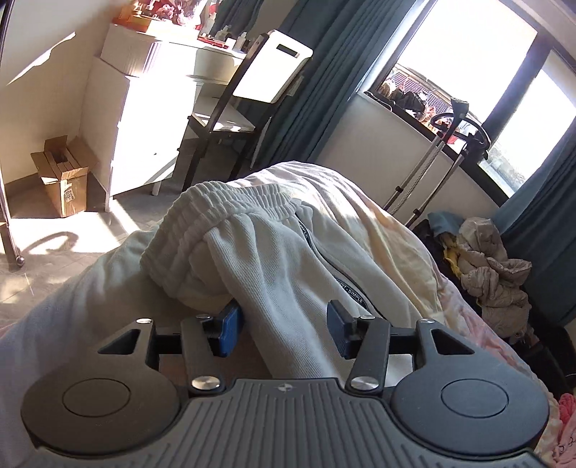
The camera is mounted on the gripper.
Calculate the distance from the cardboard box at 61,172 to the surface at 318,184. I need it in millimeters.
Somewhere around 942 mm.
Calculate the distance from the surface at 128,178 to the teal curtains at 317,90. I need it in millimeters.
Somewhere around 1238 mm.
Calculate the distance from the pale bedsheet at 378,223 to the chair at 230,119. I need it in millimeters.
Somewhere around 1063 mm.
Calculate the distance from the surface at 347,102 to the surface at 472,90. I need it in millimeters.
Somewhere around 909 mm.
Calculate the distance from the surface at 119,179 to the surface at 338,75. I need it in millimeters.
Somewhere around 1342 mm.
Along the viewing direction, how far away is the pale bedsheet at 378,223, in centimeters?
The camera is 51.8 cm from the pale bedsheet at 378,223.
